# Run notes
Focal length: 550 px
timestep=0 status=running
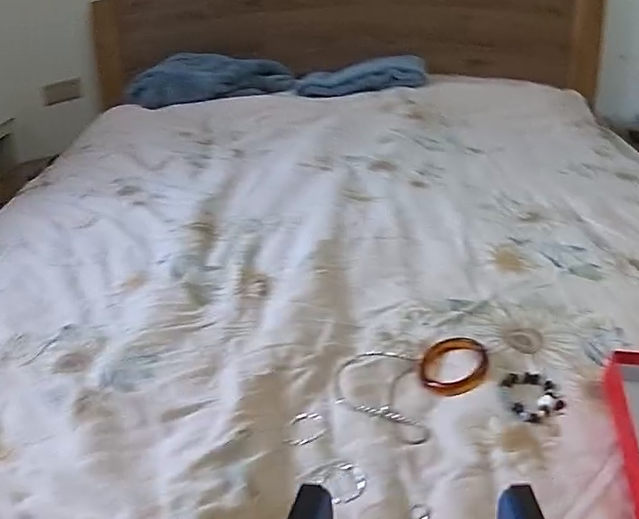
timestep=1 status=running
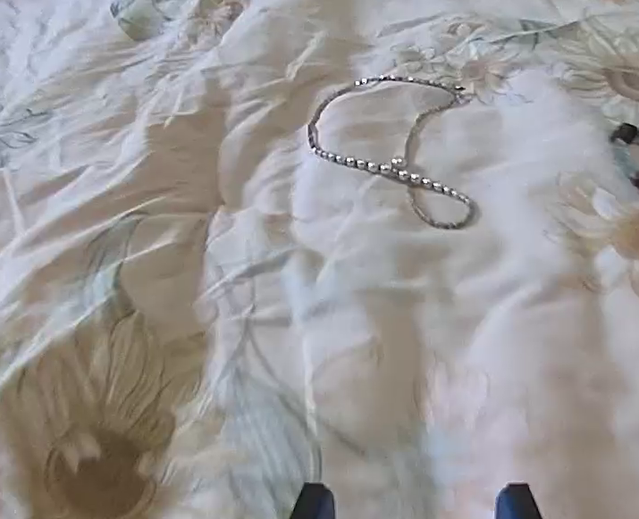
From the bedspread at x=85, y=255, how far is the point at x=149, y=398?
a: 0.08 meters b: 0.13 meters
a: 0.08 meters
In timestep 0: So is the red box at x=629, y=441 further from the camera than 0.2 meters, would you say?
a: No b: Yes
b: Yes
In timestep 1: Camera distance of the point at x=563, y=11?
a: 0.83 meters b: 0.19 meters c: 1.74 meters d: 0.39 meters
d: 0.39 meters
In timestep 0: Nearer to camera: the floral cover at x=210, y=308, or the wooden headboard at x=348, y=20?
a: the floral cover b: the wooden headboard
a: the floral cover
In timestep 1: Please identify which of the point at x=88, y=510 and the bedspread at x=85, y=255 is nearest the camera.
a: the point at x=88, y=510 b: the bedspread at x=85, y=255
a: the point at x=88, y=510
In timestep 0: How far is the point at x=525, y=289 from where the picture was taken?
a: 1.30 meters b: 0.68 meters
b: 0.68 meters
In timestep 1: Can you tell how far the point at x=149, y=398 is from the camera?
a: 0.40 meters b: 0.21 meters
b: 0.21 meters
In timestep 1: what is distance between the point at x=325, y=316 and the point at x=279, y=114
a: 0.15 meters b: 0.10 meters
a: 0.15 meters
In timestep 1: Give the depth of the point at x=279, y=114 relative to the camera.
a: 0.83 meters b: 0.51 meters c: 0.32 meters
c: 0.32 meters
